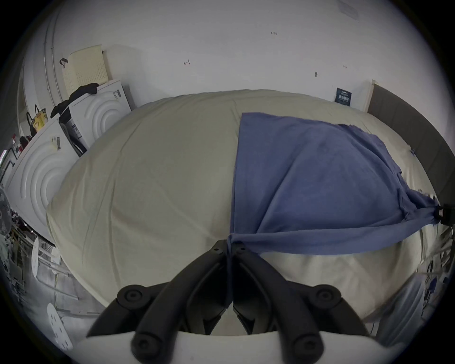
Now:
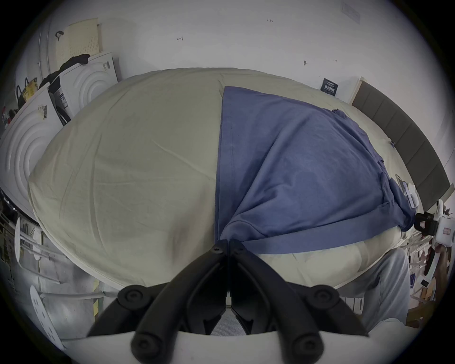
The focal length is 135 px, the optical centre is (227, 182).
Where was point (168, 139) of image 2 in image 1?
[186, 196]
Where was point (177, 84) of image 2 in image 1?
[190, 116]
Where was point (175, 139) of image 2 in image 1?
[193, 196]
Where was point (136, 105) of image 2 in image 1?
[148, 144]
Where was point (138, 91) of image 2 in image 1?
[151, 124]
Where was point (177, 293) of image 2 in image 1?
on the gripper
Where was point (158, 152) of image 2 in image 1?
[176, 213]
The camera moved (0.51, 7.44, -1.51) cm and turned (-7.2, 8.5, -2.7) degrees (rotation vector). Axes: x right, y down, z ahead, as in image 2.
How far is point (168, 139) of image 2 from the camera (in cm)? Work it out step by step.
Same point in image 1: (186, 196)
Lens distortion: too large to triangulate
Depth: about 23.6 cm
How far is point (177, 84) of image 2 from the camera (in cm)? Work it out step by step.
Same point in image 1: (190, 116)
Lens distortion: too large to triangulate
Depth: about 42.9 cm
